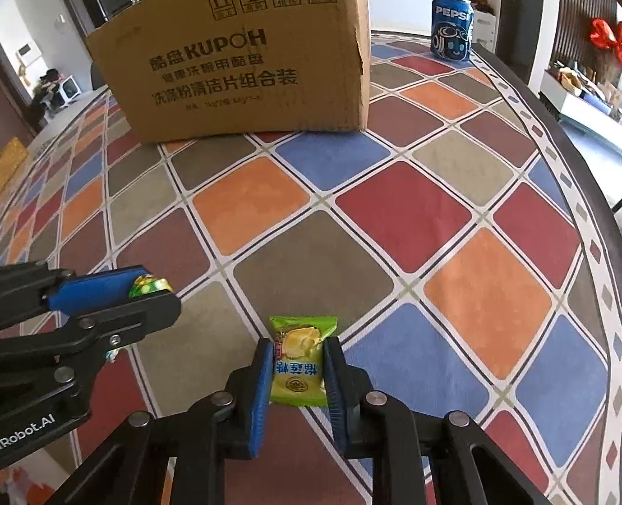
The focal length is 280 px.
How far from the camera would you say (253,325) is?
137 mm

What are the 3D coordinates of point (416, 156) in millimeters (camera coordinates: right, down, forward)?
(79, -72, 189)

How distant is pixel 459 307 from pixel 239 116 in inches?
8.27

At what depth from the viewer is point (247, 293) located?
0.481 ft

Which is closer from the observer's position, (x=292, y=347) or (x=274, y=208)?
(x=292, y=347)

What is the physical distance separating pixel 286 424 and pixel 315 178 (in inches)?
5.95

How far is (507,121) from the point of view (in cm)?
21.3

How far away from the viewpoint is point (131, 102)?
0.194m

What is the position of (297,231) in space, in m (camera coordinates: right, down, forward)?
(-0.008, -0.012, 0.164)

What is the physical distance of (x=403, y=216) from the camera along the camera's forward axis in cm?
16.1

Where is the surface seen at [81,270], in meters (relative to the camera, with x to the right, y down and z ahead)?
(-0.192, 0.011, 0.175)

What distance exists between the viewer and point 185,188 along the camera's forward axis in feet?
0.661

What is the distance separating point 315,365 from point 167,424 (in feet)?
0.213

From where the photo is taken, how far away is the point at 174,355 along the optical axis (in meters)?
0.131

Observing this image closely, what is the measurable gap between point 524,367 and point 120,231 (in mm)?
291

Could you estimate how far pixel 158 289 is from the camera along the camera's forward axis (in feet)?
0.387

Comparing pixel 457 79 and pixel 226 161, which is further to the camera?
pixel 457 79

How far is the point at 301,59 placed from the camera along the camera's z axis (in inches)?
6.05

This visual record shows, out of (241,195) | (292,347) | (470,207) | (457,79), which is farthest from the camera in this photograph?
(457,79)

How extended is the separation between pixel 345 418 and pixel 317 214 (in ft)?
0.401

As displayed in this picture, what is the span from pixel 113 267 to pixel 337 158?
0.610 ft

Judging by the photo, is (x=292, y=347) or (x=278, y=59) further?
(x=278, y=59)

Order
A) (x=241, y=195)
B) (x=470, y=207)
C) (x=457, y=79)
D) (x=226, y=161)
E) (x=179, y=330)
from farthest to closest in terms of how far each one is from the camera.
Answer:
1. (x=457, y=79)
2. (x=226, y=161)
3. (x=241, y=195)
4. (x=470, y=207)
5. (x=179, y=330)
